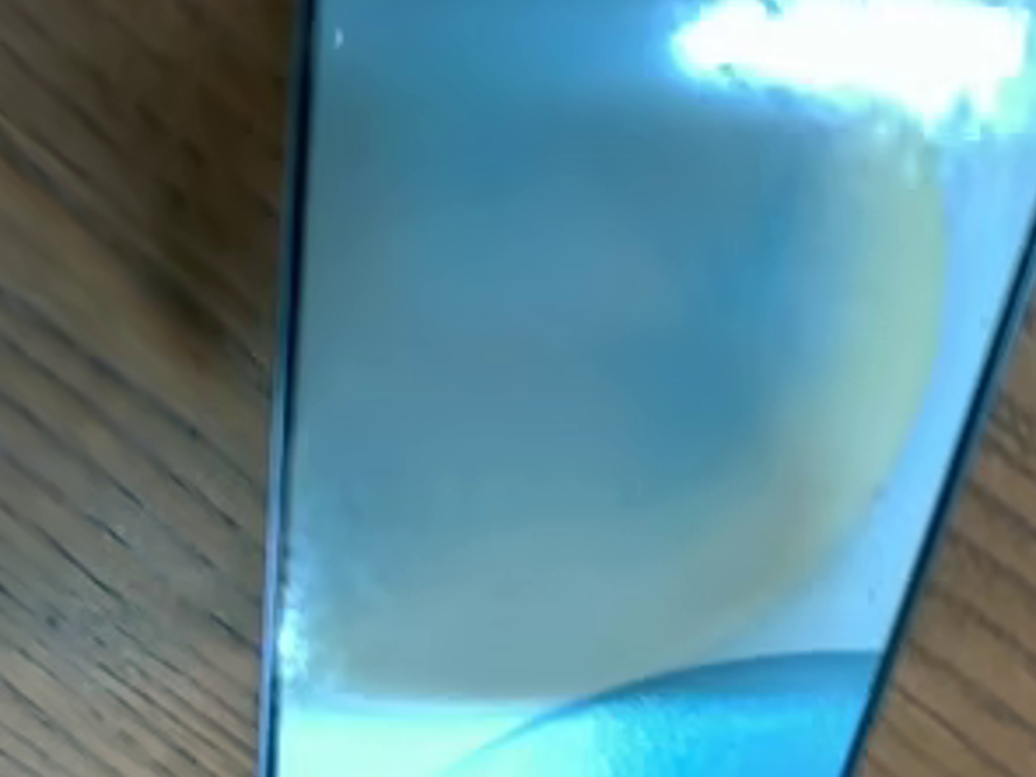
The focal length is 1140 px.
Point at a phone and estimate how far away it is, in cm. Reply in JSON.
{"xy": [715, 26], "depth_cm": 10.3}
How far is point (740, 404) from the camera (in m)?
0.120
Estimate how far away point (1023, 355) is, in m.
0.129
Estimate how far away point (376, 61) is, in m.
0.103
